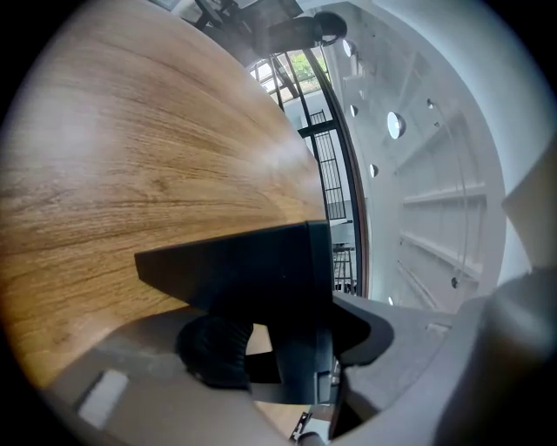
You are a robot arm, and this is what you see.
The point at (285,173) is less than 0.69 metres from camera, true?
yes
The point at (393,227) is less than 2 metres from camera, true?
no
The point at (379,268) is less than 3 metres from camera, true?
no
The point at (240,231) is less than 0.4 metres from camera, true?
yes
The point at (339,173) is less than 10 metres from camera, true?
yes
The point at (398,163) is less than 2.2 metres from camera, true?
no
Estimate the true distance between the point at (393,227) and the point at (339,173). Give it in metres. Round it.
approx. 3.4 metres
